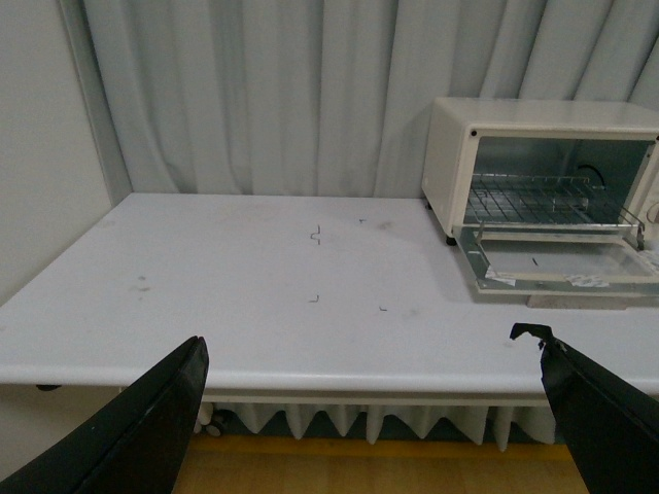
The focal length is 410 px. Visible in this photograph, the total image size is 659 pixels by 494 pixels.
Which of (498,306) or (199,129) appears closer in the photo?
(498,306)

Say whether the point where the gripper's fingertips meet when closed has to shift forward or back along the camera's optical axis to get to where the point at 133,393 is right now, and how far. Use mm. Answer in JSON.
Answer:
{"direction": "back", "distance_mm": 24}

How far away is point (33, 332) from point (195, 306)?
0.19m

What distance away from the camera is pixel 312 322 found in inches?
20.04

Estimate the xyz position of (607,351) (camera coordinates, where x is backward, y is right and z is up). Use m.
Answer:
(-0.464, 0.317, -0.112)

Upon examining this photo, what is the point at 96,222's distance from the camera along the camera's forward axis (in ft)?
2.44

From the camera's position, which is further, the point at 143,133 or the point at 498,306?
the point at 143,133

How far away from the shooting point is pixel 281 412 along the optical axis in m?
0.94

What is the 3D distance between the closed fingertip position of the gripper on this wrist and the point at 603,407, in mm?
51

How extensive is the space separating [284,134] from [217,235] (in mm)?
226

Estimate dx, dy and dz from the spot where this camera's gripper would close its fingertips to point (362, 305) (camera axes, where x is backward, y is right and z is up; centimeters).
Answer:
(-43.8, 3.5, -4.7)

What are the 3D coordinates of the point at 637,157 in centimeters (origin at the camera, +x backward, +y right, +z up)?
(-60.6, 45.9, 14.1)

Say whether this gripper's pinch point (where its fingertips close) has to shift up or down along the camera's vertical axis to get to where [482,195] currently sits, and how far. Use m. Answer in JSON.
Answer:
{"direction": "up", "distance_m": 0.125}

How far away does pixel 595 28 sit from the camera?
660 millimetres

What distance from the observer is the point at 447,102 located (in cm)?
68.5

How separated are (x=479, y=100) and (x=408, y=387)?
518 mm

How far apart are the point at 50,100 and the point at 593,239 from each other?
0.84 meters

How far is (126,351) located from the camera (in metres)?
0.46

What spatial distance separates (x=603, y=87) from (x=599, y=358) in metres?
0.49

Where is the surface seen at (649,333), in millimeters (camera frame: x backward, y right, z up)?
(-495, 389, -99)

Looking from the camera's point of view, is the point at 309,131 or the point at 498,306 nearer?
the point at 498,306

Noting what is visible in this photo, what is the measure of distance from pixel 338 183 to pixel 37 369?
0.57 m

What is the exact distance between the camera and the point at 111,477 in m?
0.07

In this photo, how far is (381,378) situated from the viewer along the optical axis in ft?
1.42

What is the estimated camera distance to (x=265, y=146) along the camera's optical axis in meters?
0.78
